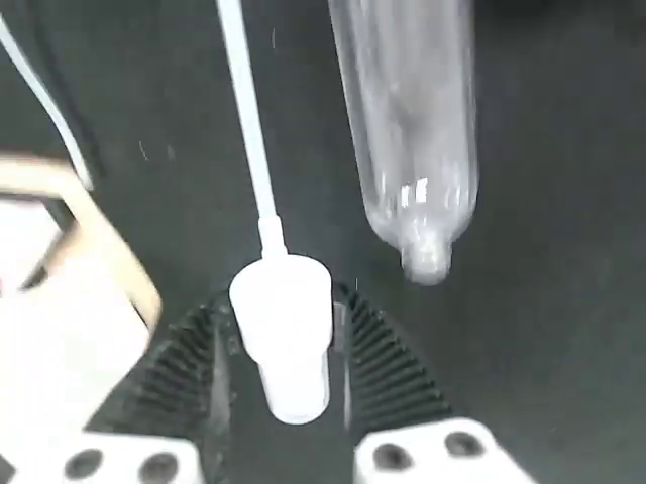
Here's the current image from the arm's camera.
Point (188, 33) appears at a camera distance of 6.5 inches.
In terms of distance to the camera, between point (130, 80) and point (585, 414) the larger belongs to point (585, 414).
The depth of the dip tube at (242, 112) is 7.0 inches.
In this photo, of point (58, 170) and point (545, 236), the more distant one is point (545, 236).
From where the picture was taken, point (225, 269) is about 8.0 inches away.
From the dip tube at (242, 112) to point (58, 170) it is 2.9 inches.
